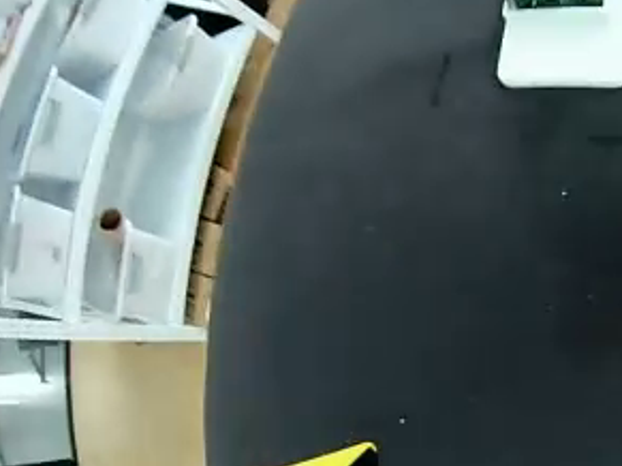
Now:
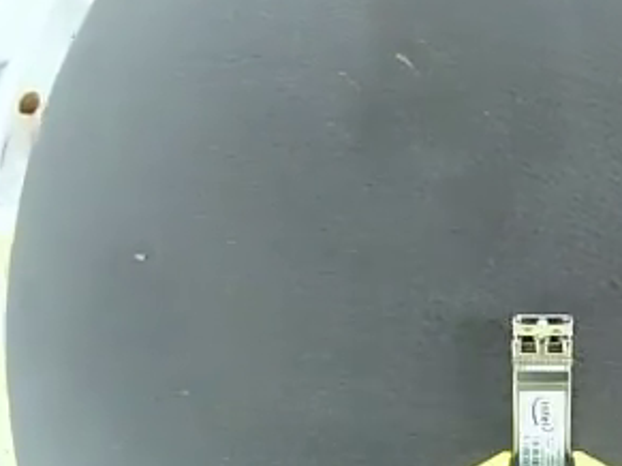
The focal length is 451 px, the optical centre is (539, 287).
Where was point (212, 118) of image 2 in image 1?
[454, 334]
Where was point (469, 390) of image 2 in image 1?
out of view
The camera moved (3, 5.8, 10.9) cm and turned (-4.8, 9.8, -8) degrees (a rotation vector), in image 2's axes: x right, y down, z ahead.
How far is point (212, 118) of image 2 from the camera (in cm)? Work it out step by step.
In image 1: (454, 334)
Lens distortion: too large to triangulate
Depth ≈ 12.4 cm
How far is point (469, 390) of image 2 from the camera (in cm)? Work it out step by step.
In image 1: out of view, so can't triangulate
Depth ≈ 11.6 cm
